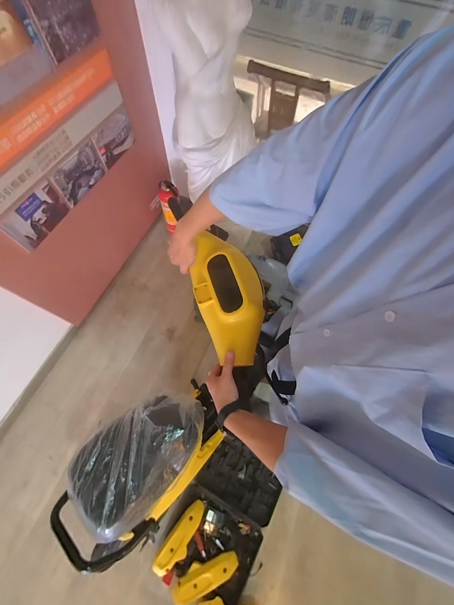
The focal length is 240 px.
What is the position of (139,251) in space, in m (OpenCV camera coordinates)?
(-0.630, -0.370, 1.691)

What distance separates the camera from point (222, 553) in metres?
1.071

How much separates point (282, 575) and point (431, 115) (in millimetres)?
1632

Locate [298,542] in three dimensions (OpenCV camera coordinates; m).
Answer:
(0.361, 1.208, 1.182)

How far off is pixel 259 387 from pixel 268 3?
1900 millimetres

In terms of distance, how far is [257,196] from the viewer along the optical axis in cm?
39.4

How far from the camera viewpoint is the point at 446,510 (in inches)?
8.00

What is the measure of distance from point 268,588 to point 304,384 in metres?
1.302

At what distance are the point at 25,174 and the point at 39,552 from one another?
1.621m

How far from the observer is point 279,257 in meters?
1.607

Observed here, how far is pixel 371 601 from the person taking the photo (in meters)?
1.055

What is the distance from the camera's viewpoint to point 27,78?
759 mm

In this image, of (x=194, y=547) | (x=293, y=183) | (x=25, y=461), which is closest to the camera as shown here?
(x=293, y=183)

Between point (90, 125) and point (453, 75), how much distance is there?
1.286 metres

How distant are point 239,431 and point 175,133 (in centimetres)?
116.4

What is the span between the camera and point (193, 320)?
60.25 inches

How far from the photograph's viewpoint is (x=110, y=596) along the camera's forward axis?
1.046 metres

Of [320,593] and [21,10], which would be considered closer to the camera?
[21,10]

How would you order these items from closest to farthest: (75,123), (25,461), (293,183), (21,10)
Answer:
(293,183)
(21,10)
(75,123)
(25,461)

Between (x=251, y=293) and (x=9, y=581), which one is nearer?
(x=251, y=293)

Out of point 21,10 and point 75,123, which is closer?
point 21,10

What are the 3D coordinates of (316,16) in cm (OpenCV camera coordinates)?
(40.9, -130.7, 107.3)

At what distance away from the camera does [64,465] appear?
4.020 feet
